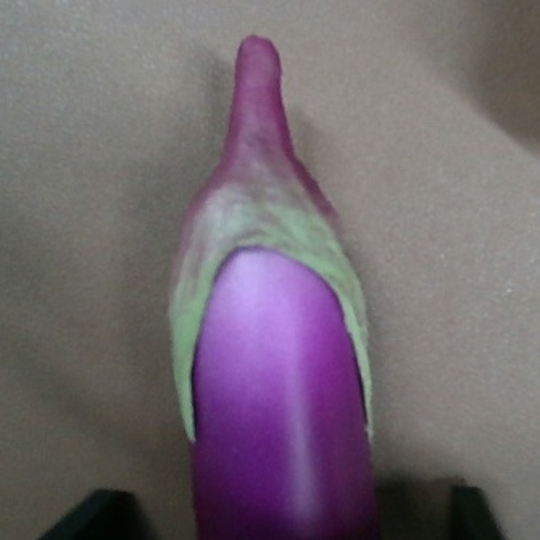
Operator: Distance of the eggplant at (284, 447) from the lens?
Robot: 0.101 metres.
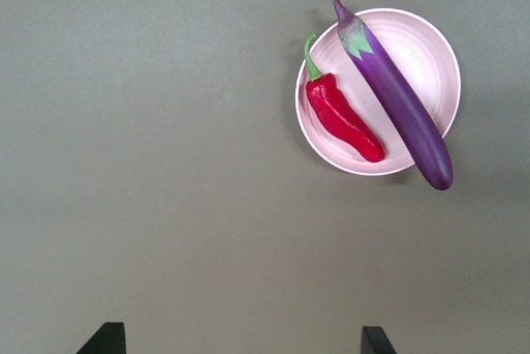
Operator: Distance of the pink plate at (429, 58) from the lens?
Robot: 0.484 metres.
